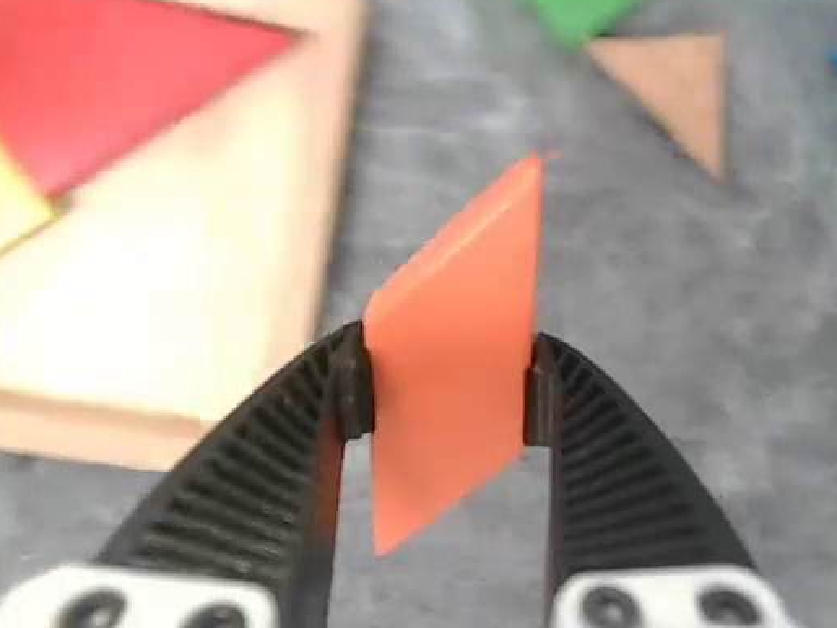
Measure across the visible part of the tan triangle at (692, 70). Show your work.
Actual size ≈ 2.7 cm
Edge pixels: (650, 114), (724, 38)
Size in the image = √((724 - 650)² + (114 - 38)²) = 106 px
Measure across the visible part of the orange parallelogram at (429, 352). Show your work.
Actual size ≈ 2.8 cm
Edge pixels: (366, 349), (530, 358)
Size in the image = √((530 - 366)² + (358 - 349)²) = 164 px
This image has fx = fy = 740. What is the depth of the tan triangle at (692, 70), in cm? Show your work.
Distance from the camera = focal length × actual size / size in the image = 740 × 2.7 / 106 = 18.8 cm
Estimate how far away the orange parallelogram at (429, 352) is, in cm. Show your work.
Distance from the camera = focal length × actual size / size in the image = 740 × 2.8 / 164 = 12.6 cm
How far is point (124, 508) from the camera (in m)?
0.19
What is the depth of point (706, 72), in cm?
18.5
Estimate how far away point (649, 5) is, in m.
0.19
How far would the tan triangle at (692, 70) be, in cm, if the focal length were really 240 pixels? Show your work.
Distance from the camera = focal length × actual size / size in the image = 240 × 2.7 / 106 = 6.1 cm
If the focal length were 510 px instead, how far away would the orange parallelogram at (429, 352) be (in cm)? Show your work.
Distance from the camera = focal length × actual size / size in the image = 510 × 2.8 / 164 = 8.7 cm
